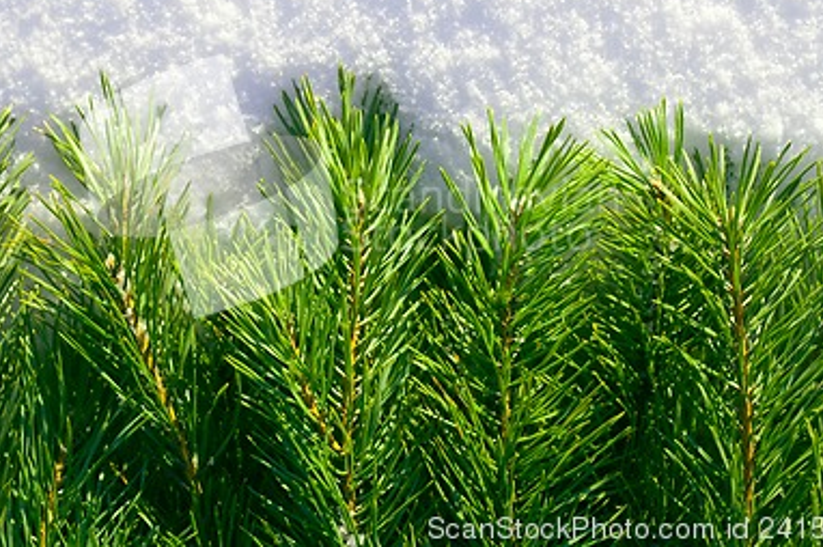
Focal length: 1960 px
### Report the depth value at the point at (793,93).
103.4 cm

### Range to the pine stem seen at (742,360)?
87.5 cm

### Tell me how far into the scene the point at (429,9) sits, measured from the camera.
102.6 cm

### So how far is the point at (628,425) from the pine stem seen at (742,360)?
8.5 cm

### From the camera's point of view, is the point at (313,250) more than 40 cm away?
yes

### What is the distance between the camera and the point at (628,425)?
93.9 cm

